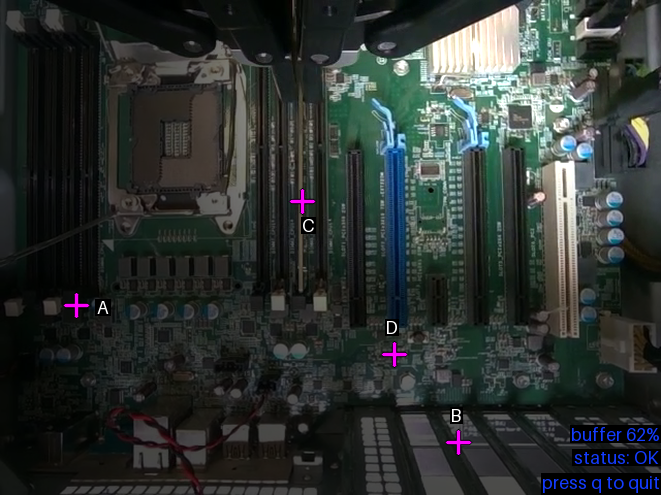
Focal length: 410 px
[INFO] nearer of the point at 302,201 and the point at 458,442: point at 458,442
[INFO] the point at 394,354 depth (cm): 21.4
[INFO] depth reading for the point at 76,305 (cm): 22.1
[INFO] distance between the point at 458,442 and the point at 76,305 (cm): 20.6
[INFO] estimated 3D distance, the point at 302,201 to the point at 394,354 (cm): 9.4
